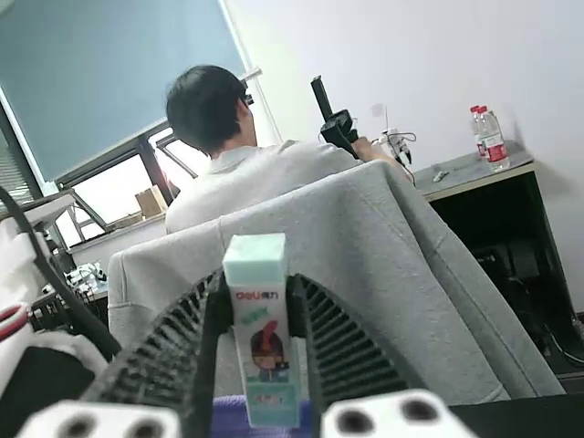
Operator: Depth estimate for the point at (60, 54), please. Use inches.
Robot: around 97.4in
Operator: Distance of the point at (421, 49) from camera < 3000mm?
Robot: yep
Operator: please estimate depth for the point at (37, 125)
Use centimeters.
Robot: around 270.2cm
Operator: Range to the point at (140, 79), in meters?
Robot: around 2.333m
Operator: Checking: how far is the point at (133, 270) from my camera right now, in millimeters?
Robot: around 621mm
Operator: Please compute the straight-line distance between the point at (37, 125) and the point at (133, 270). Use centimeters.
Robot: around 258.9cm
